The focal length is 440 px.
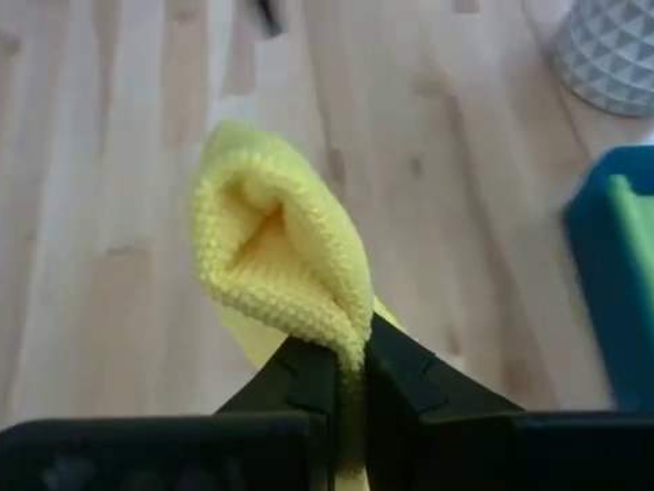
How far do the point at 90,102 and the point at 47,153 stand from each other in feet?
0.194

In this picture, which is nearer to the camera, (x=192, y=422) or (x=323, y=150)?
(x=192, y=422)

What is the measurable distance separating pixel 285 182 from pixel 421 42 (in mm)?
395

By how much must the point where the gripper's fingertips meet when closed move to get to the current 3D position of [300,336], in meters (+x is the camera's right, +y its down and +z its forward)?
(-0.010, -0.002, -0.028)

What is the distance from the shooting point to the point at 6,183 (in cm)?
35.1

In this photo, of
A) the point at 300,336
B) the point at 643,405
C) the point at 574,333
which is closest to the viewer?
the point at 300,336

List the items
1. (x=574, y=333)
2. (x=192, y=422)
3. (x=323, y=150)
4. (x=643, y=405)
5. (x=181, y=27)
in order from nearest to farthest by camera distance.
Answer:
(x=192, y=422)
(x=643, y=405)
(x=574, y=333)
(x=323, y=150)
(x=181, y=27)

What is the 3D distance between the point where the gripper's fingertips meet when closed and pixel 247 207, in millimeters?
41

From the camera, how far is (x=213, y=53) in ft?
1.336

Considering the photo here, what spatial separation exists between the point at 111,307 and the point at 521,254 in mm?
307

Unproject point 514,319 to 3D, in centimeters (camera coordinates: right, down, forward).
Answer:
(13.4, 5.3, 32.6)

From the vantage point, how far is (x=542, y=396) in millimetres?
307

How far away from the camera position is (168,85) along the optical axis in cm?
39.3

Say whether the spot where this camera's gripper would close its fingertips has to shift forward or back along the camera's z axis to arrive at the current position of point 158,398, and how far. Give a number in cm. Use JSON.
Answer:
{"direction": "forward", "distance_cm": 18.6}

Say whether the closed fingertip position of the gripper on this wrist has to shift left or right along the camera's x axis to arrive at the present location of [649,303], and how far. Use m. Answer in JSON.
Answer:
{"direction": "right", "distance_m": 0.185}

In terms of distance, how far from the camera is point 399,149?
1.231 ft

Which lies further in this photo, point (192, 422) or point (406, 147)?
point (406, 147)

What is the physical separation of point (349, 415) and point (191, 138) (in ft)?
1.098

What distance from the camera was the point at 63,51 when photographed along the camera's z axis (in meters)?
0.404

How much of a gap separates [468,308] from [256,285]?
0.275 meters

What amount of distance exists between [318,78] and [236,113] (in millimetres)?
81

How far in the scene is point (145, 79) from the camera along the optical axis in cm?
39.4

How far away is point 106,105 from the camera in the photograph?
0.382 metres

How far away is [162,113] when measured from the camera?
1.251 feet

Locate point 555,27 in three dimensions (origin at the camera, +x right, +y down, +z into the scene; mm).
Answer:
(217, -207, 431)

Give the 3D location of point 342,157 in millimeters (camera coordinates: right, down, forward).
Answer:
(12, -73, 371)

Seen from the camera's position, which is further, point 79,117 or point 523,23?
point 523,23
